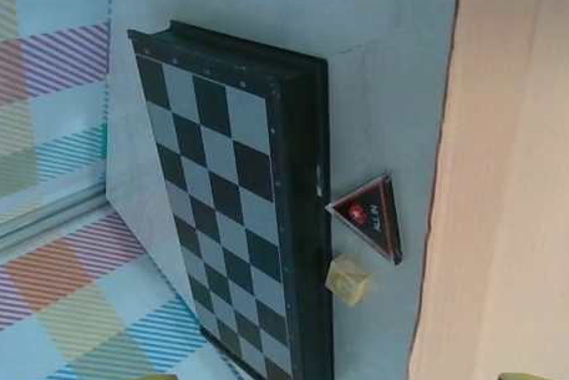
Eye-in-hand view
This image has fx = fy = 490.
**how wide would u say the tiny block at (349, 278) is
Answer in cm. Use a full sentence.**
The tiny block at (349, 278) has a width of 3 centimeters.

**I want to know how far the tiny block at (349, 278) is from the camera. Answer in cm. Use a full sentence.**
The estimated depth of the tiny block at (349, 278) from the camera is 38 centimeters.

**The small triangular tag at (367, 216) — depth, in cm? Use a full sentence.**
The small triangular tag at (367, 216) is at a depth of 34 centimeters.

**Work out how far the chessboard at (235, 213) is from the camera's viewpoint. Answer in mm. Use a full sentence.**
In camera coordinates, the chessboard at (235, 213) has a depth of 401 millimeters.

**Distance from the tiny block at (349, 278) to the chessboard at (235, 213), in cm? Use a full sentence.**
The chessboard at (235, 213) and the tiny block at (349, 278) sit about 11 centimeters from each other.

